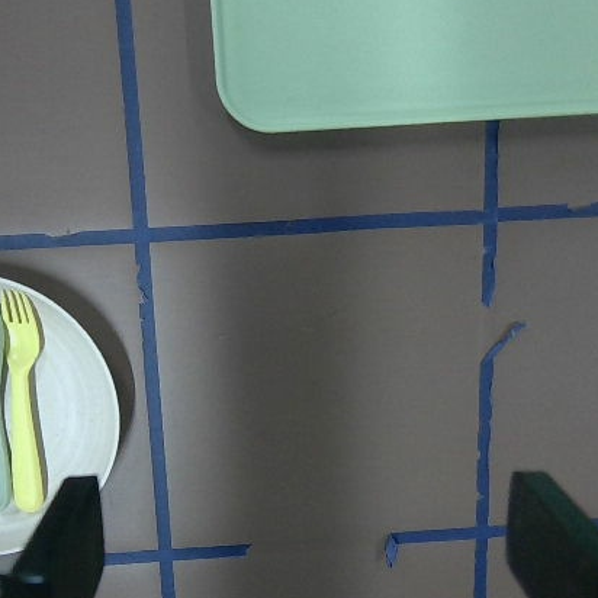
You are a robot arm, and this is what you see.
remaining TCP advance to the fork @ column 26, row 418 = 29.7 cm
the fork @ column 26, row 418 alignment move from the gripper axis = 17.6 cm left, 8.8 cm down
